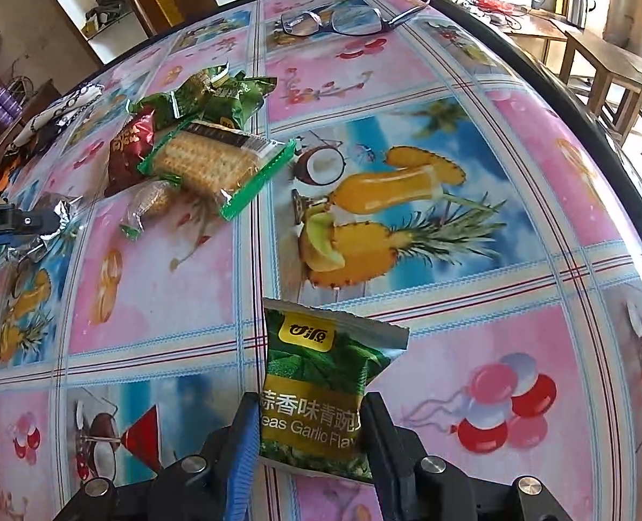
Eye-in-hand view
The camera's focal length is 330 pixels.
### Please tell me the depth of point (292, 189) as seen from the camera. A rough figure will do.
~18 cm

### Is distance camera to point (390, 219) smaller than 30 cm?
yes

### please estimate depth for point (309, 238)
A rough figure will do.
~17 cm

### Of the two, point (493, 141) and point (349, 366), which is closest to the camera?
point (349, 366)

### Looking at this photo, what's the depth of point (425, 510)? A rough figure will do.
~6 cm

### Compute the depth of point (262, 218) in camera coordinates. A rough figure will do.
~18 cm

